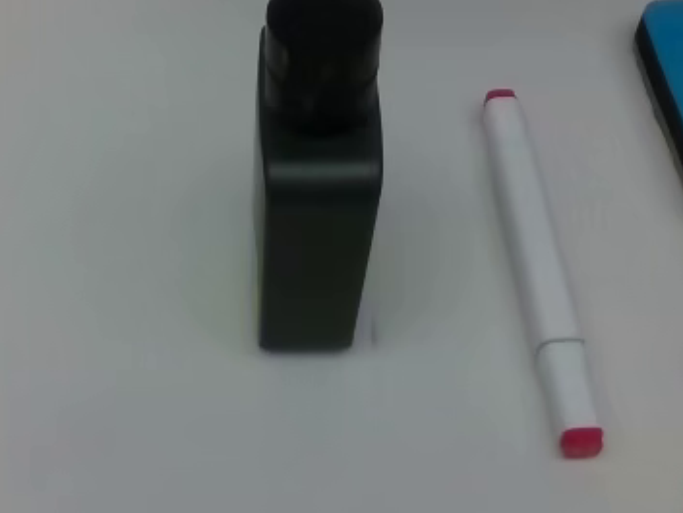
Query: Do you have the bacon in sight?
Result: No
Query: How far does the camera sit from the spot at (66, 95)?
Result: In camera coordinates, the spot at (66, 95) has a depth of 18.6 in.
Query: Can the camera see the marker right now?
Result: Yes
